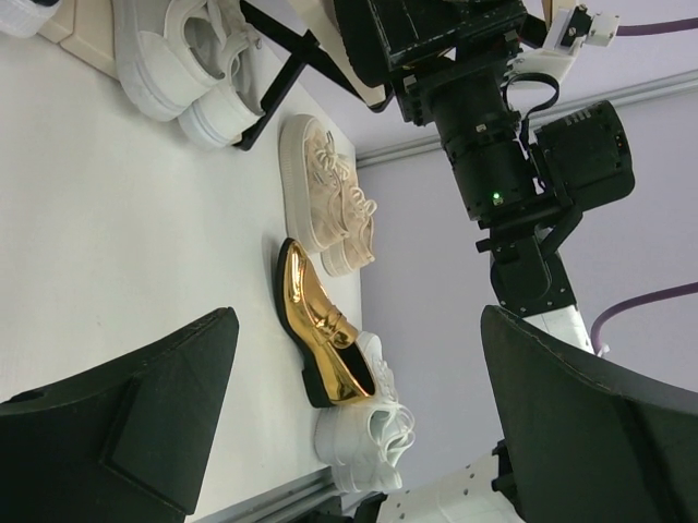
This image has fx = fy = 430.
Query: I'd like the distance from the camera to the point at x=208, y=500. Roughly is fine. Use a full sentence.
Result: The point at x=208, y=500 lies at roughly 47 centimeters from the camera.
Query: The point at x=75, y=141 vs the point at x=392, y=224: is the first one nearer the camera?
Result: Yes
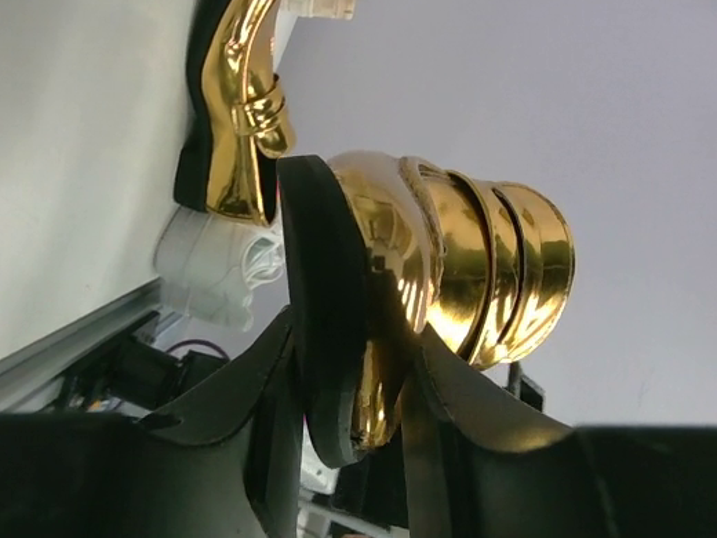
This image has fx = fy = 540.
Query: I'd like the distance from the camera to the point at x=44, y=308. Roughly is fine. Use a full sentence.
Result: The point at x=44, y=308 lies at roughly 39 centimeters from the camera.
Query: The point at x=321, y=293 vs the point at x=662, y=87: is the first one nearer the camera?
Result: Yes
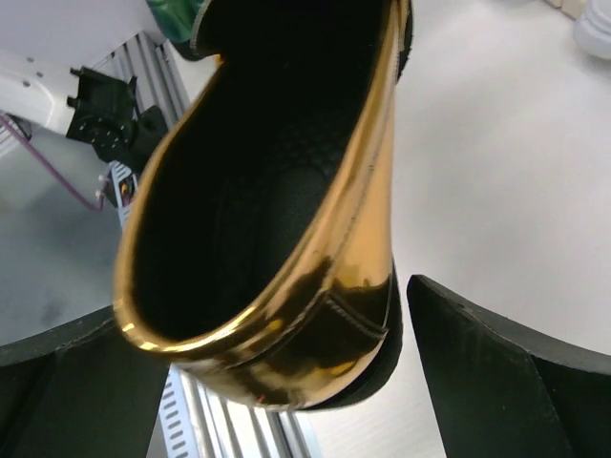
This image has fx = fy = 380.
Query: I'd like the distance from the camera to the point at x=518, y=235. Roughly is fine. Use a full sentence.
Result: The point at x=518, y=235 lies at roughly 35 centimeters from the camera.
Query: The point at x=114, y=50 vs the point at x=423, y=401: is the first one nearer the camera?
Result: No
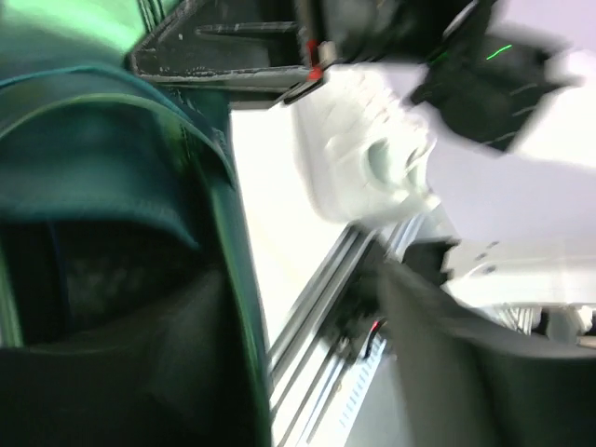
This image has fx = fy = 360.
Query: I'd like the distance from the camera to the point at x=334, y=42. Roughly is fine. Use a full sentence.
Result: The point at x=334, y=42 lies at roughly 18 centimeters from the camera.
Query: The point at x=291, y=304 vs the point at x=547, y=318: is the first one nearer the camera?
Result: Yes
